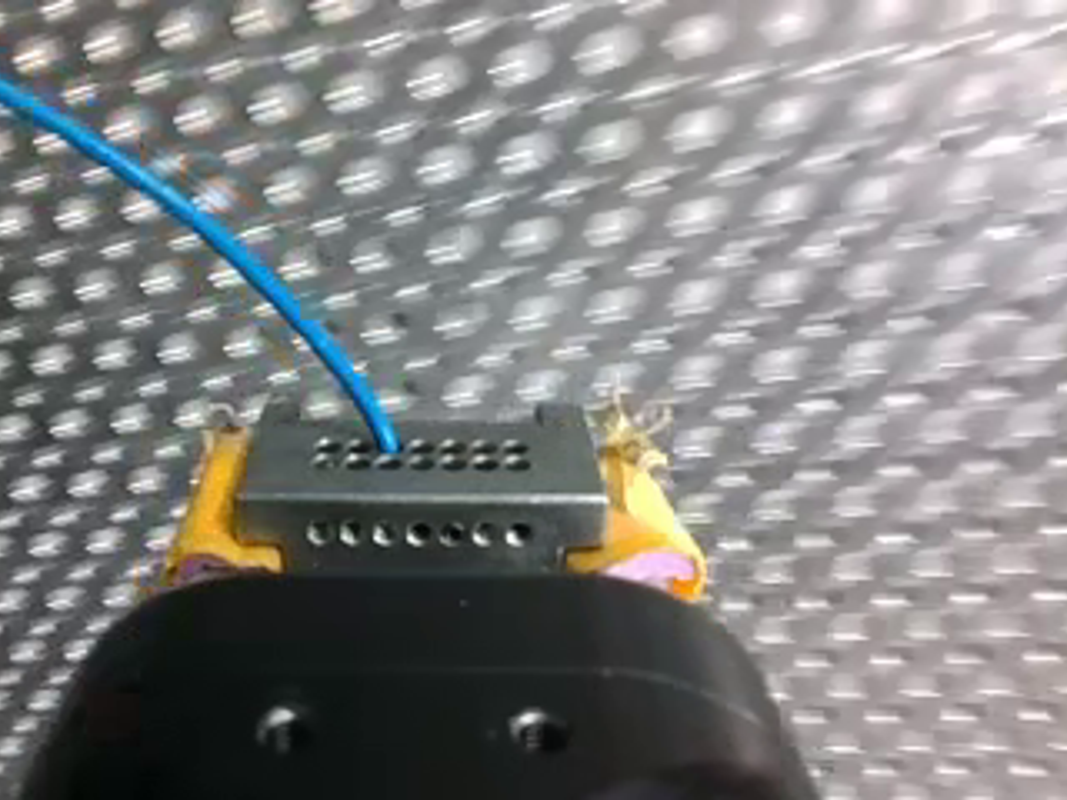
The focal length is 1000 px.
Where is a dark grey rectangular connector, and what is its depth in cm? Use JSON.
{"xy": [485, 501], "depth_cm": 11.7}
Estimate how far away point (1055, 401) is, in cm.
24.4
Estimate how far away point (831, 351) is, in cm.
24.9
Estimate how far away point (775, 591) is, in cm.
27.9
